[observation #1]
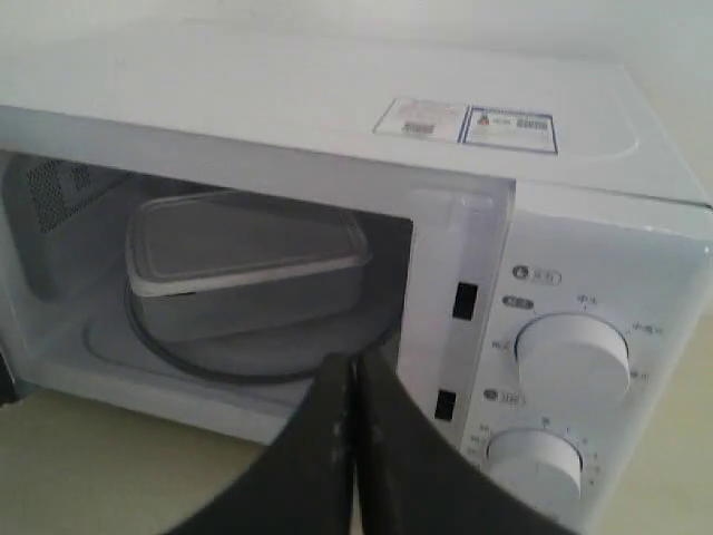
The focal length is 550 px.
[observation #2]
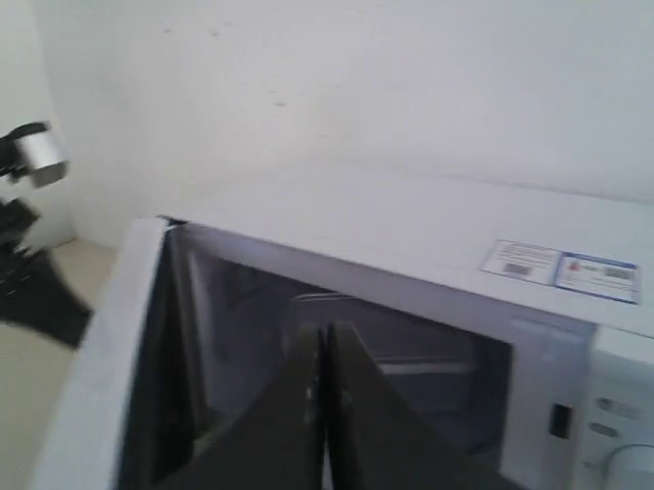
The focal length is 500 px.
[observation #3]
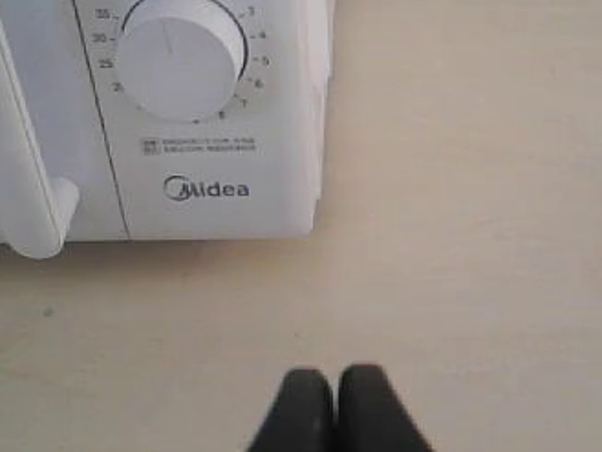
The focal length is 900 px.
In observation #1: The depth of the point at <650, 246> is 0.216 m.
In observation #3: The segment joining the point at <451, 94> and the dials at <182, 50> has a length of 0.235 m.
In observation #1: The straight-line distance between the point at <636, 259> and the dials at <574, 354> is 0.046 m.
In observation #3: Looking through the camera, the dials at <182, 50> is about 0.319 m away.
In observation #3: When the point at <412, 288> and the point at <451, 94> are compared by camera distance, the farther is the point at <451, 94>.
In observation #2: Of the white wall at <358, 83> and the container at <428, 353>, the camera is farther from the white wall.
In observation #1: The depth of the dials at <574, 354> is 0.230 m.
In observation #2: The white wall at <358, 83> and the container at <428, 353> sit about 0.332 m from each other.
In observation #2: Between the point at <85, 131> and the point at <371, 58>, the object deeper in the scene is the point at <85, 131>.
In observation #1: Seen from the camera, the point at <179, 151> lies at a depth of 0.288 m.
